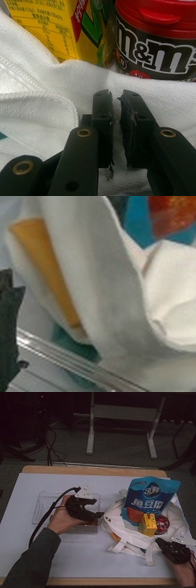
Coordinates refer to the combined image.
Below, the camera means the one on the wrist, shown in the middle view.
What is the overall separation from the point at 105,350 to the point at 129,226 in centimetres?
9.3

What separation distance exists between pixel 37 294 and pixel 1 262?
0.166ft

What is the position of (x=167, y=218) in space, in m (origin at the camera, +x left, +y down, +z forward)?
(-0.044, -0.048, 0.252)

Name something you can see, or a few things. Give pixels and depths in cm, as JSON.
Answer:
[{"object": "white tote bag", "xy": [160, 297], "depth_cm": 19.9}]

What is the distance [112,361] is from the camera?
0.579 ft

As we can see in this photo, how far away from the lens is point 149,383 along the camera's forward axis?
0.661 feet

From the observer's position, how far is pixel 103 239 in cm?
15.9

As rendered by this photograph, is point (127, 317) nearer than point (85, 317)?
Yes

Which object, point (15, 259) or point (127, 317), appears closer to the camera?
point (127, 317)

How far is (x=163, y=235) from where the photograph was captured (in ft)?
0.87

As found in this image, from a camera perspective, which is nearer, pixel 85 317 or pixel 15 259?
pixel 85 317

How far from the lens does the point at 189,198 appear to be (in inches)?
9.77

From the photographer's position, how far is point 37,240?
0.784ft

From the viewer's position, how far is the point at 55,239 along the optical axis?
20.0 centimetres

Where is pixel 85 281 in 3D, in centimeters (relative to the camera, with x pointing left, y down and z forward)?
(0.6, -0.6, 18.6)

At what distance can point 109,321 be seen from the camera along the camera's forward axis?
0.17 metres

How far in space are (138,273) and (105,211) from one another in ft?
0.09

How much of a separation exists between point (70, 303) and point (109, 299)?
0.185 feet
